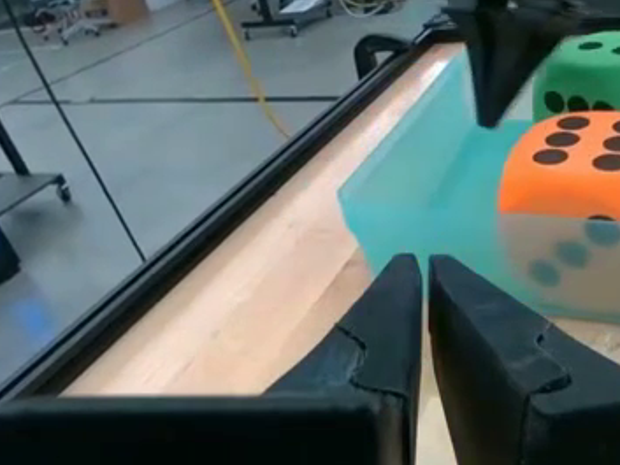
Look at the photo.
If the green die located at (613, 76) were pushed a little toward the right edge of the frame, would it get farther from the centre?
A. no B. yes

B

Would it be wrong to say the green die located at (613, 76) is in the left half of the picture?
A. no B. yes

B

